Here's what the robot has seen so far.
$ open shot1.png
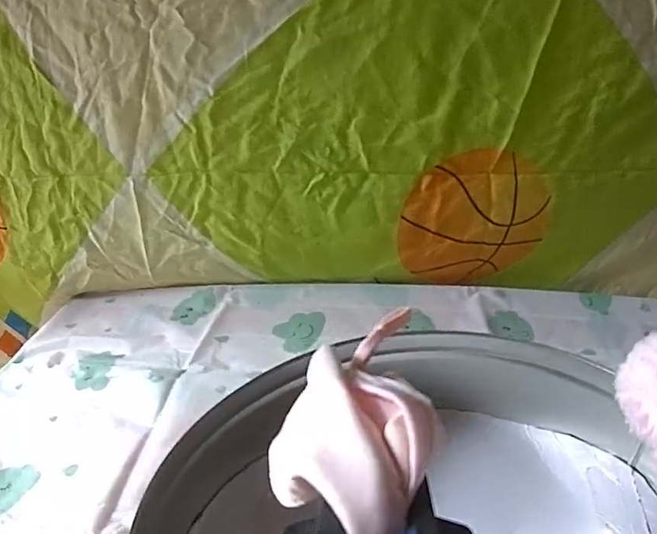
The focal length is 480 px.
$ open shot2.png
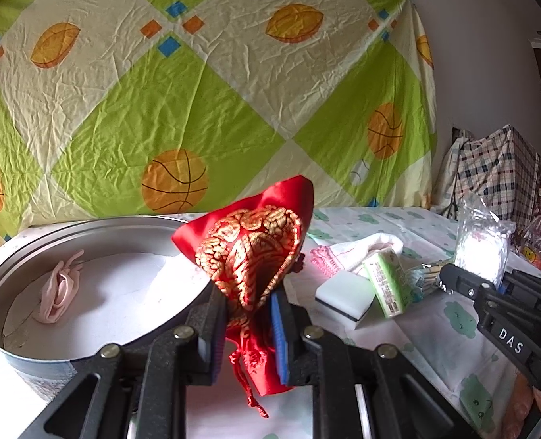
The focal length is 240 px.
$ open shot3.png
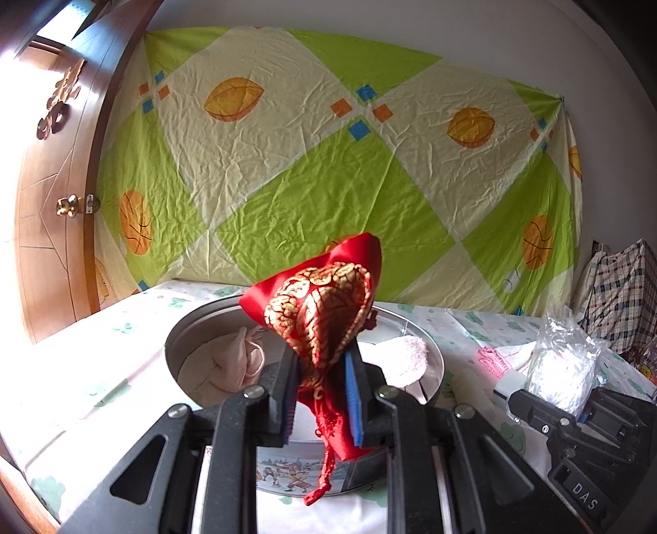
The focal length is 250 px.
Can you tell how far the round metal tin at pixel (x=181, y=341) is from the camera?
about 22.5 cm
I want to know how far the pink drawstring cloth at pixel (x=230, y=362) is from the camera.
about 23.7 cm
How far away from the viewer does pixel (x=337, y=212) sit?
about 49.7 cm
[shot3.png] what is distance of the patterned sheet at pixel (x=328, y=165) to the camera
about 47.2 cm
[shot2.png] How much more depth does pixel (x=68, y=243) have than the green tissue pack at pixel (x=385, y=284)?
about 3.4 cm
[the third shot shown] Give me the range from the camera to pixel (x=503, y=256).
about 52.7 cm
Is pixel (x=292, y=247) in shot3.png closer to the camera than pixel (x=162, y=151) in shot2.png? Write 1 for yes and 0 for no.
0
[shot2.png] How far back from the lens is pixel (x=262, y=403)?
about 13.5 cm
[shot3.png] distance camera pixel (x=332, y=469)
about 10.5 cm
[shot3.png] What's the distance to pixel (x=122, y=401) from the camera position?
about 16.5 cm
